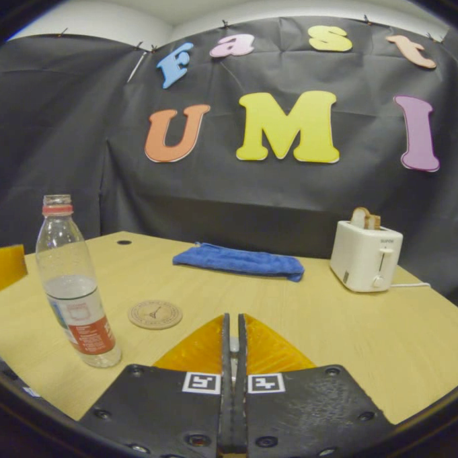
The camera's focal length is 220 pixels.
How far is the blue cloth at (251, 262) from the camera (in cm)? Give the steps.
Actual size ≈ 34.9 cm
Endpoints: (181, 252), (304, 270)
Apparent size = √((304 - 181)² + (270 - 252)²) = 124 px
Distance = focal length · actual size / apparent size = 220 · 34.9 / 124 = 61.9 cm
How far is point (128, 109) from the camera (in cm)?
105.3
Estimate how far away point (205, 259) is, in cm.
59.9
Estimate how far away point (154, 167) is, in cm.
96.5
